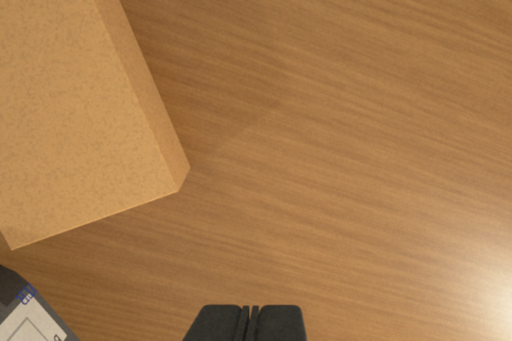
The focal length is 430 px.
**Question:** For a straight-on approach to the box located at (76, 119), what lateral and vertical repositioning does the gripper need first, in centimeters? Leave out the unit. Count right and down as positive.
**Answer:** [-8, -5]

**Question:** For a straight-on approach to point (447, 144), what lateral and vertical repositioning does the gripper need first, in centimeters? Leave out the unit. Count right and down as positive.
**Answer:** [10, -3]

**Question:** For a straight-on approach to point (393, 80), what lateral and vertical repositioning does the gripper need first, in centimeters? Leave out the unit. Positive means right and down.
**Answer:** [6, -7]

